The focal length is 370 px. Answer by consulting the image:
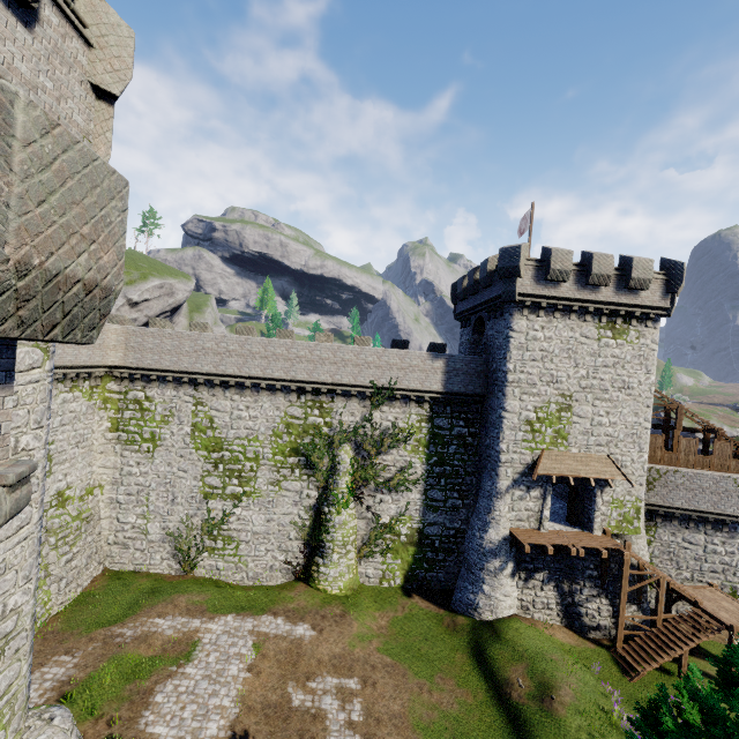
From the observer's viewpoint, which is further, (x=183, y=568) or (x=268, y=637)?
(x=183, y=568)

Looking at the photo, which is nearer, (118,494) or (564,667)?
(564,667)

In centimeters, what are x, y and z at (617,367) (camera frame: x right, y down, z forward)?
(1551, -11, 2314)

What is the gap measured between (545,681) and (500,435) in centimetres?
1207

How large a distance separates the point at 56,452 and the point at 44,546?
4870 millimetres

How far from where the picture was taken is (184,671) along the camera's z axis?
55.9 feet

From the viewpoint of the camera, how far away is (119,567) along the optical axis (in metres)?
24.2

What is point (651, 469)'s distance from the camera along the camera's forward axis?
25.4 metres

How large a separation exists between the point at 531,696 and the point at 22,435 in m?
22.5

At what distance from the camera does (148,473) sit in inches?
954

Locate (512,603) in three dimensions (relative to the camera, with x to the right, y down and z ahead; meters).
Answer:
(8.71, 14.28, 22.56)

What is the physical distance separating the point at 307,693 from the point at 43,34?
946 inches

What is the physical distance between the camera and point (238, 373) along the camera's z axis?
2403 centimetres

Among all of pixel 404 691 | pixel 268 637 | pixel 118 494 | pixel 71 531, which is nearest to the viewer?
pixel 404 691

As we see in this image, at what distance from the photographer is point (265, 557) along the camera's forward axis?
24828 mm

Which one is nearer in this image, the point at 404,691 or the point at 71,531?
the point at 404,691

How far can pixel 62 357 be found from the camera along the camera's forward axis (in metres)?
19.4

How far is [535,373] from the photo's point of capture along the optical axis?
74.8 ft

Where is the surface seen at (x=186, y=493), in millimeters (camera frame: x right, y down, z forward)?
(-12096, 8204, 24422)

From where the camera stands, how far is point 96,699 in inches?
595

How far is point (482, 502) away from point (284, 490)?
12.9m

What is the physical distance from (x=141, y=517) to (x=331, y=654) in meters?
14.9

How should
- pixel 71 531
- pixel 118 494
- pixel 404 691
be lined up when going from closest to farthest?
1. pixel 404 691
2. pixel 71 531
3. pixel 118 494
